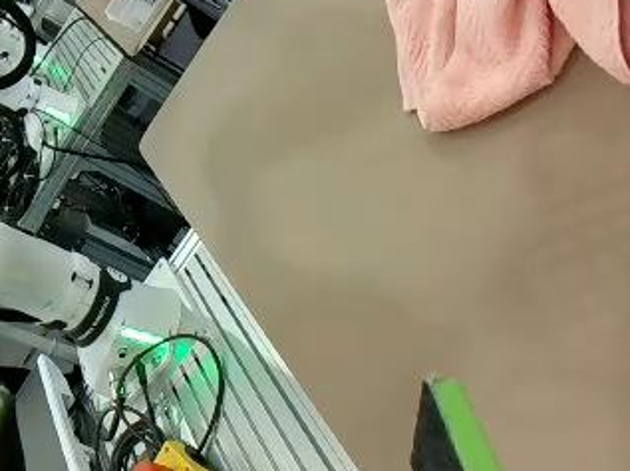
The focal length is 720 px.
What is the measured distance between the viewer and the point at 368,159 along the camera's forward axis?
27.94 inches

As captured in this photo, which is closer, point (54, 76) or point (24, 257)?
point (24, 257)

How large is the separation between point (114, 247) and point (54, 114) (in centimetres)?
61.7

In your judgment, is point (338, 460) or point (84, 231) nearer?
point (338, 460)

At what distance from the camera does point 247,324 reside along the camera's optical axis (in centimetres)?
98.4

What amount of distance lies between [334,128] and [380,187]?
0.414ft

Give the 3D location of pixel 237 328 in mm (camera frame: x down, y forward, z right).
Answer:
(130, 992, -106)

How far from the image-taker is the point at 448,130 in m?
0.633

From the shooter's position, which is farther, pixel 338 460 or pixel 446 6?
pixel 338 460

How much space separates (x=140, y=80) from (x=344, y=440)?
1.630 meters

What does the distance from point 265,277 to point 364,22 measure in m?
0.318

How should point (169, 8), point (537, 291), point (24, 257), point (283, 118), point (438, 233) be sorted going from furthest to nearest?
point (169, 8)
point (24, 257)
point (283, 118)
point (438, 233)
point (537, 291)

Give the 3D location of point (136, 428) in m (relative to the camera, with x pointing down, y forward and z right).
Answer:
(0.288, 1.018, -0.258)

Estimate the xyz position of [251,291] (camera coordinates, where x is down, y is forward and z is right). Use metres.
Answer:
(0.059, 0.758, -0.066)

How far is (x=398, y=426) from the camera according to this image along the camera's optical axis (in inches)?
21.49

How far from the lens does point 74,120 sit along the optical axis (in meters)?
1.995

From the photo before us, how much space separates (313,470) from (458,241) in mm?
340

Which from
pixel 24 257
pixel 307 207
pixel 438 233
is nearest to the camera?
pixel 438 233

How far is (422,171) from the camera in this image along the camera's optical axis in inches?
25.55

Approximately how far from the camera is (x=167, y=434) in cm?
99.9

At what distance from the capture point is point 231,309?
102.5 centimetres

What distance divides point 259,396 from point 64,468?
1.316 ft

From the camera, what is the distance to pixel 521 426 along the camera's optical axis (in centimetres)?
47.0
